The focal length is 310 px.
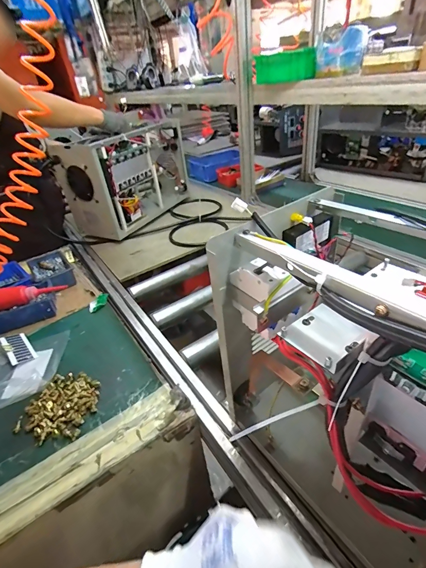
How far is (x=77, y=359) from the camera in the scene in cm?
59.9

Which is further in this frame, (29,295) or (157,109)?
(157,109)

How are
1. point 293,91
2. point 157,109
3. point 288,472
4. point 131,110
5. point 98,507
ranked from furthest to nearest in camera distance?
point 131,110
point 157,109
point 293,91
point 98,507
point 288,472

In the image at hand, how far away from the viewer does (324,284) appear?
23.6cm

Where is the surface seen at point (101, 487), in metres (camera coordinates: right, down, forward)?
(-0.157, 0.287, 0.430)

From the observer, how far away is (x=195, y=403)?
1.670 feet

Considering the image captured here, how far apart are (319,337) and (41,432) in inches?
17.52

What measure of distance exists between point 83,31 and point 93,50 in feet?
0.523

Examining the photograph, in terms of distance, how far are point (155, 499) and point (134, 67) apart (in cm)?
260.4

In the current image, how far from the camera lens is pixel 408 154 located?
136.3cm

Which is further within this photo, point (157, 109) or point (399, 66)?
point (157, 109)

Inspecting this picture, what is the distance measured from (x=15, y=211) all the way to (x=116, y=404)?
0.604 meters

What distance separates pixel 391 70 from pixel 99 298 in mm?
875

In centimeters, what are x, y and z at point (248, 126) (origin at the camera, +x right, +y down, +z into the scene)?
(12.8, -56.4, 109.1)

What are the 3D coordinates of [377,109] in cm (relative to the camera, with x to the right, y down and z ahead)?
(70.3, -74.5, 130.6)

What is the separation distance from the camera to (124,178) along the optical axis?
1.088 metres

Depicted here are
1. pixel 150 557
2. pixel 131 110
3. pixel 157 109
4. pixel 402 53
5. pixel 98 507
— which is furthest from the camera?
pixel 131 110

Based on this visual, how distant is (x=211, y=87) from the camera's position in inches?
60.81

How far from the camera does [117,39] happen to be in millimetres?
2149

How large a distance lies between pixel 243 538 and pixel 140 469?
274 millimetres

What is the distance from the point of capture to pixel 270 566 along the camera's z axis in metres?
0.226

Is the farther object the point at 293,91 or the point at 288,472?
the point at 293,91

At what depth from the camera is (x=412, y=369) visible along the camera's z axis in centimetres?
21.4
